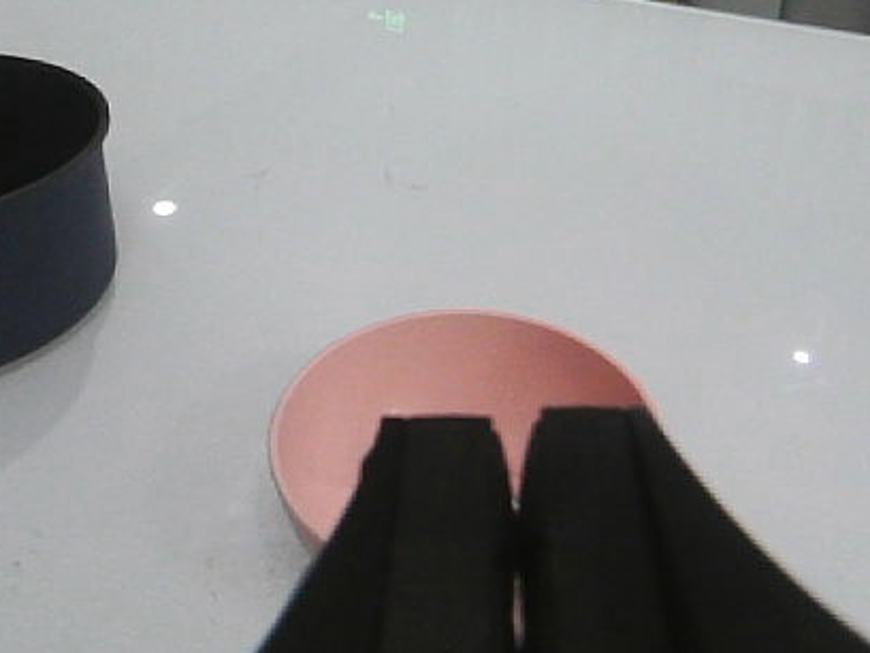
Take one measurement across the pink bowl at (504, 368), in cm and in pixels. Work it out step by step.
True size ≈ 13.7 cm
Opposite edges: (270, 459), (607, 358)
Size in the image = √((607 − 270)² + (459 − 358)²) = 352 px
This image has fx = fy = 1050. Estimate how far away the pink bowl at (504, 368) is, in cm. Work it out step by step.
Distance from the camera = focal length × true size / size in the image = 1050 × 13.7 / 352 = 40.9 cm
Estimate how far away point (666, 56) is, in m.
0.822
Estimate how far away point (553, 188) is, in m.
0.633
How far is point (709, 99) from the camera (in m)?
0.756
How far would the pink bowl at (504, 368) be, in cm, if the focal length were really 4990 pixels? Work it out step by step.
Distance from the camera = focal length × true size / size in the image = 4990 × 13.7 / 352 = 194.2 cm
